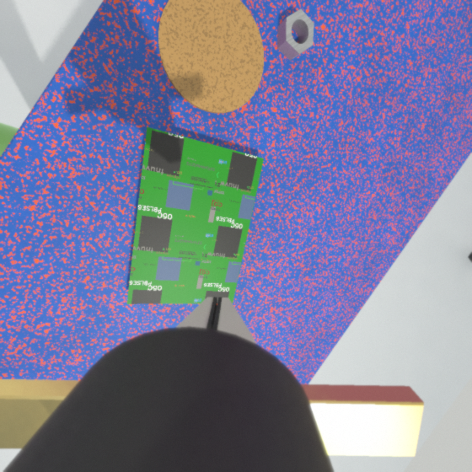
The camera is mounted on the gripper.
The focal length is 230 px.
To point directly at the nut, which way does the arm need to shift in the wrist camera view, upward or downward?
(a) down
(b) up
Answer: (b)
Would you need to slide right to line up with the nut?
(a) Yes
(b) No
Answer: (a)
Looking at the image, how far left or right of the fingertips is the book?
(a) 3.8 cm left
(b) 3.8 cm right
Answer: (a)
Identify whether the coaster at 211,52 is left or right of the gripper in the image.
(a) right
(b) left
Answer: (b)
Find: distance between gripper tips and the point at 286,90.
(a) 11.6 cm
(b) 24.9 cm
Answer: (b)
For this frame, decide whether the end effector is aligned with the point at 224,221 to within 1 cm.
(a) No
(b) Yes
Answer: (a)
